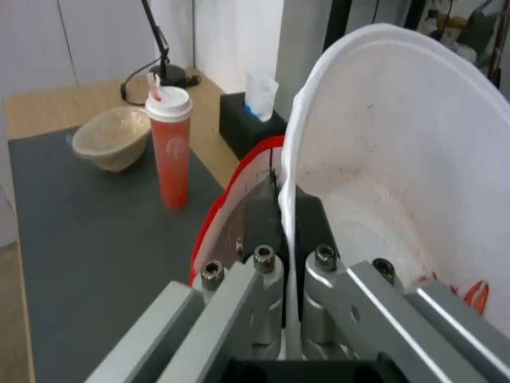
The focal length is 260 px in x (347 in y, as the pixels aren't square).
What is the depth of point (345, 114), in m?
0.182
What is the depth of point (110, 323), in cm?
41.0
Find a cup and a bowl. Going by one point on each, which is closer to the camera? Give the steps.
Cup: at (169, 113), depth ≈ 47.6 cm
Bowl: at (125, 126), depth ≈ 70.6 cm
Compare the depths: 47.6 < 70.6
Answer: cup
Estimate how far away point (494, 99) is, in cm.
16.8
